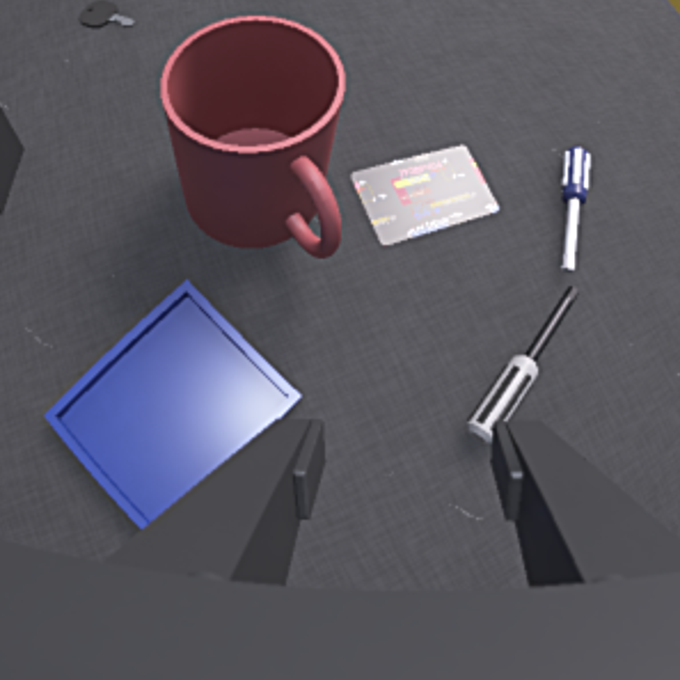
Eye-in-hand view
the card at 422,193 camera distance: 34 centimeters
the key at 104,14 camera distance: 35 centimeters
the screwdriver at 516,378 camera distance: 30 centimeters
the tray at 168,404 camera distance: 29 centimeters
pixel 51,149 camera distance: 32 centimeters
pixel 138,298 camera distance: 30 centimeters
